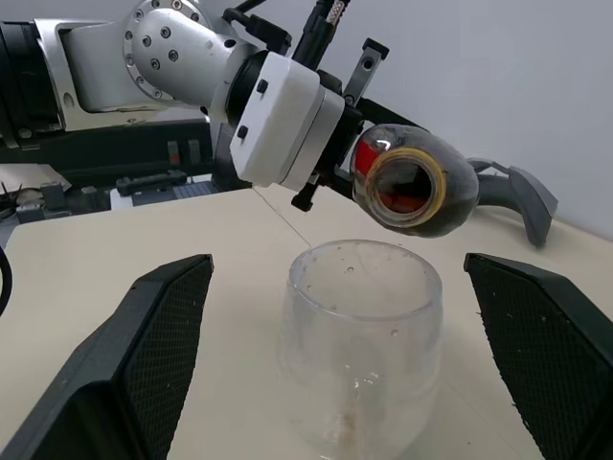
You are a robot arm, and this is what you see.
Measured from the camera, the dark drink at column 429, row 213 is 5.6 inches away.
The camera is separated from the spot at column 577, row 365 by 2.5 inches.
The segment joining the dark drink at column 429, row 213 and the spot at column 572, row 395 has a length of 3.4 inches.
